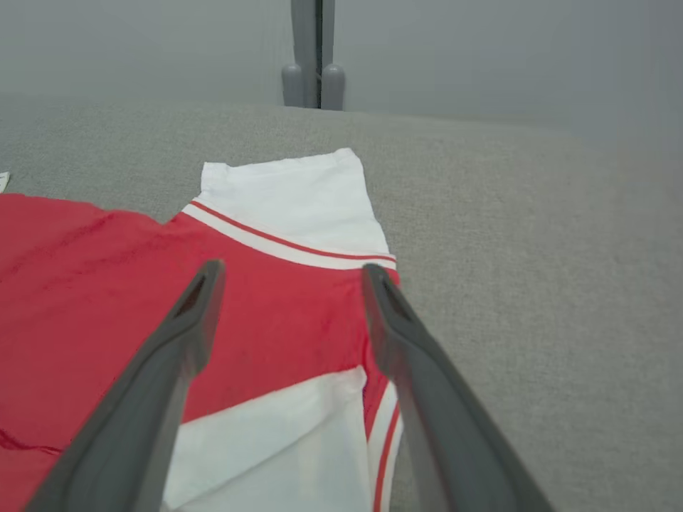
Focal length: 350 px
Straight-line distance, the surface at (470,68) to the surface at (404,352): 60 centimeters.
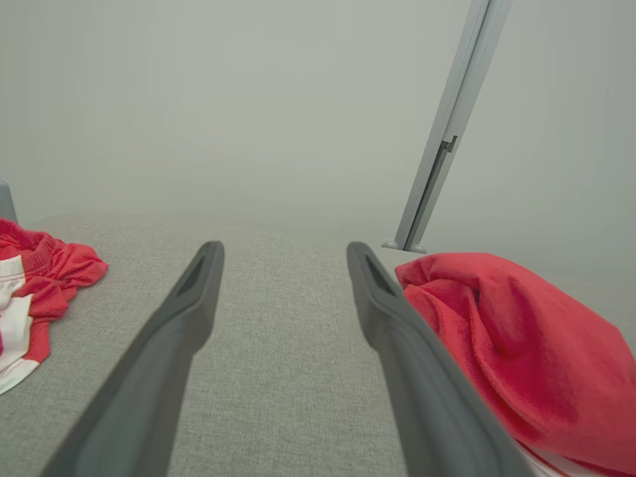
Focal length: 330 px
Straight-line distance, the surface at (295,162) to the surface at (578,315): 58 centimeters.
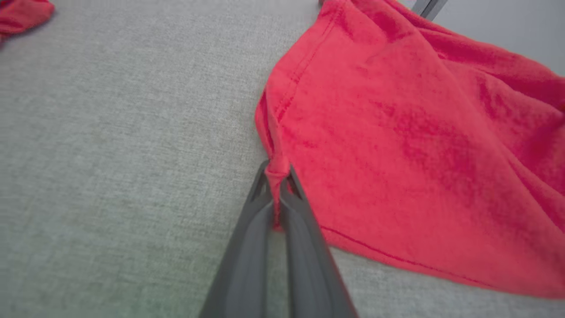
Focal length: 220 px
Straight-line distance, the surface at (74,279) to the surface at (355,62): 20 centimeters.
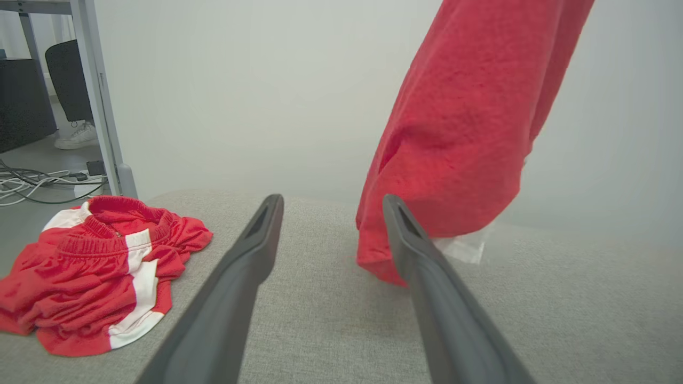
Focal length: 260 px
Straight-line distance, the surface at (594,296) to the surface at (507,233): 14 centimeters.
